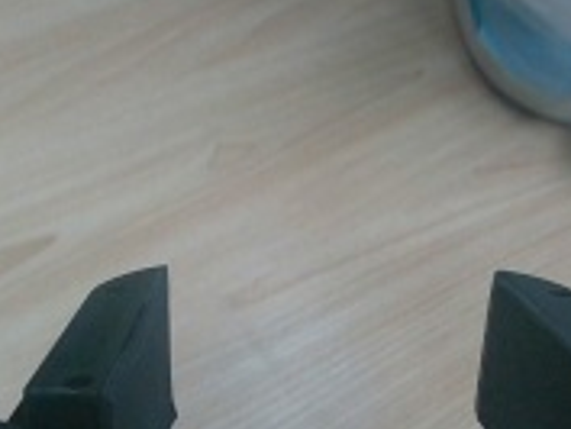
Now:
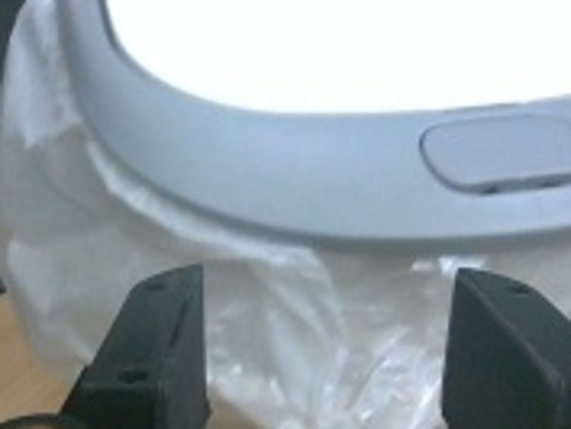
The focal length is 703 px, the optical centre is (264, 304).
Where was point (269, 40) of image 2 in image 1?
out of view
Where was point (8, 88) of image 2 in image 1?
out of view
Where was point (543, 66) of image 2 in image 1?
out of view
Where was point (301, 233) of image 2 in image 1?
out of view
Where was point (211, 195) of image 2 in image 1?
out of view
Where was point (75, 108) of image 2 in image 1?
out of view
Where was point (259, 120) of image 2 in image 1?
out of view
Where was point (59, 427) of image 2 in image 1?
on the gripper
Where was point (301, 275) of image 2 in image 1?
out of view
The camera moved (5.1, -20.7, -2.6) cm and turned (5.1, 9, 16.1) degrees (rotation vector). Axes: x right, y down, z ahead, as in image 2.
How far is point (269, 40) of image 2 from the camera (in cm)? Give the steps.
Same point in image 1: out of view, so can't triangulate
Depth by eye ≈ 18.1 cm
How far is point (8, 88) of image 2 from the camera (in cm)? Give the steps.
Same point in image 1: out of view, so can't triangulate
Depth by eye ≈ 20.9 cm
